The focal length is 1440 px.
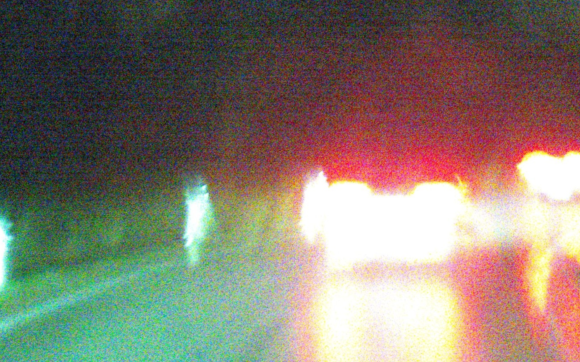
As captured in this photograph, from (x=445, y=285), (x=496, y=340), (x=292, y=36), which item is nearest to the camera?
(x=496, y=340)

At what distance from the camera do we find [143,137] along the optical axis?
3297 cm

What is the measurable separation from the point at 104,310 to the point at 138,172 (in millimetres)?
19469

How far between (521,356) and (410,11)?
34946mm

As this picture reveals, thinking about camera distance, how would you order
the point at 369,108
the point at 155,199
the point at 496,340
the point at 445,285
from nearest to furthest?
the point at 496,340 → the point at 445,285 → the point at 155,199 → the point at 369,108

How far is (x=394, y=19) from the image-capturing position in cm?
4063

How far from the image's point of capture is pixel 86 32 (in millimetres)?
30020

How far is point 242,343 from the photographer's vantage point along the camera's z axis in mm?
11447

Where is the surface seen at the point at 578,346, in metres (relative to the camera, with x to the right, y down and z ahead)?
(2.43, 1.39, 12.11)

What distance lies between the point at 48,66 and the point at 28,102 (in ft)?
16.5

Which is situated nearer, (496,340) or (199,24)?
(496,340)

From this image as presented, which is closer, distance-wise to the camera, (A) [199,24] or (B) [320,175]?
(B) [320,175]

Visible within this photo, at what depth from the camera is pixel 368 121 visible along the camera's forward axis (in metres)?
46.3

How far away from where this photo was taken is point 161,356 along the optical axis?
11.2m

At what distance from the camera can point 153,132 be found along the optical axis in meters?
33.2

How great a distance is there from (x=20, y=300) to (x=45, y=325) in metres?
2.26

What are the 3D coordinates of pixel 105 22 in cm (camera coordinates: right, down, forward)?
(-385, -327, 3001)

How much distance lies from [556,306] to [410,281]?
3561mm

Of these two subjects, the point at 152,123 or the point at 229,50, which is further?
the point at 229,50

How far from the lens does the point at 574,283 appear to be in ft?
58.0

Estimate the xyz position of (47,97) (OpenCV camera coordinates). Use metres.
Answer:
(-5.02, -1.71, 29.79)

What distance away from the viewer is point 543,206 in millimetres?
41642

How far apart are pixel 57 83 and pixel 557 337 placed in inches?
733
